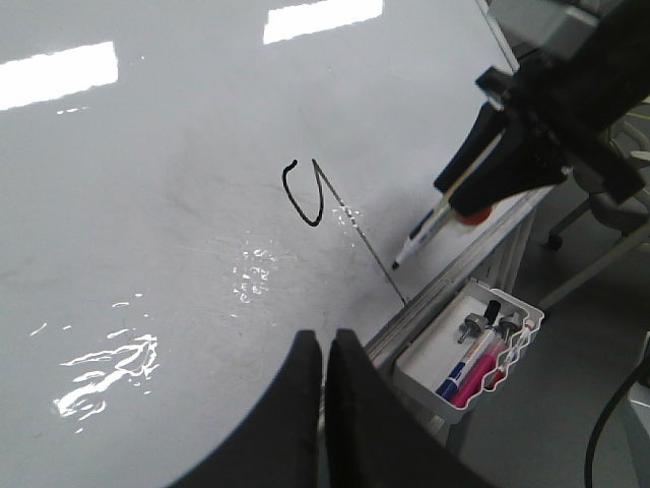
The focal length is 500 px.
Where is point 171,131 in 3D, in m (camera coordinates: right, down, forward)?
(-0.100, -0.059, 0.325)

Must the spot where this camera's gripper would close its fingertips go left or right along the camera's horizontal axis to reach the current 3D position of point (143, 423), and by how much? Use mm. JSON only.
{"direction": "left", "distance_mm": 95}

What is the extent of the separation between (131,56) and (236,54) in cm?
8.1

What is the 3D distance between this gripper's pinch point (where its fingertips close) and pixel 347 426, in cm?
3.7

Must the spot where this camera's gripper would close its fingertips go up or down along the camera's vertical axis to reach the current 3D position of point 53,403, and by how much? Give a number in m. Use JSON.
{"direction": "down", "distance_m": 0.053}

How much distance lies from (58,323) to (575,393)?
1596mm

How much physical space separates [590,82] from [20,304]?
1.109 feet

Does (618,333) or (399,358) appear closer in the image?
(399,358)

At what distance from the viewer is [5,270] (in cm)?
24.7

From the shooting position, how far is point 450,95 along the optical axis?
552 mm

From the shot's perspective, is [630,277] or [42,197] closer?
[42,197]

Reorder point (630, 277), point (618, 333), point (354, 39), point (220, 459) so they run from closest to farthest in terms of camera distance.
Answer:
point (220, 459)
point (354, 39)
point (618, 333)
point (630, 277)

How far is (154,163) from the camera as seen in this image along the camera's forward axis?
1.022 feet

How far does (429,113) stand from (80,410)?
0.406m

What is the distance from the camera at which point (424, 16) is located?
22.16 inches

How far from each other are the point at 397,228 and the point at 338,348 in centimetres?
34.2

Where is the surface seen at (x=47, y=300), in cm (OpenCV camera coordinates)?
(-14.0, 3.9, 25.5)

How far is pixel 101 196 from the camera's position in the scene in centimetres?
28.5

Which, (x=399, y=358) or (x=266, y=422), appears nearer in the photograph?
(x=266, y=422)

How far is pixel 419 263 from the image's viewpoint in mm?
445

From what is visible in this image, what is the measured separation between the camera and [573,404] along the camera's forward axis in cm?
147.6

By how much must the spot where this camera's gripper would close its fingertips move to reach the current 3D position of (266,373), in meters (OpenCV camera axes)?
(-0.037, 0.062, 0.202)

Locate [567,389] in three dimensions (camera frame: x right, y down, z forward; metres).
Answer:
(0.726, 0.499, 1.519)

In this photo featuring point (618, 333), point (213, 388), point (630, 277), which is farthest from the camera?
point (630, 277)

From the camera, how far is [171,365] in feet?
0.928

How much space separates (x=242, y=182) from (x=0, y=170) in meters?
0.140

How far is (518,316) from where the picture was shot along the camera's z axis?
648mm
